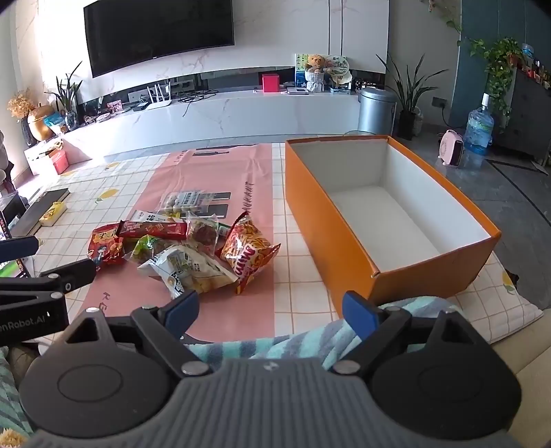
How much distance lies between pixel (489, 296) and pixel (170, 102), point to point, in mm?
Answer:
2031 millimetres.
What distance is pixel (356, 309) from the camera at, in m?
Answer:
0.106 metres.
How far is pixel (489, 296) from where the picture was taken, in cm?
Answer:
28.9 centimetres.
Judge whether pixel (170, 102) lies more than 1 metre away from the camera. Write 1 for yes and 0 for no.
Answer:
1
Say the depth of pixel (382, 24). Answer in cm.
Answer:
136.1 centimetres.
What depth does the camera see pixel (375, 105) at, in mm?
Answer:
1437 millimetres.
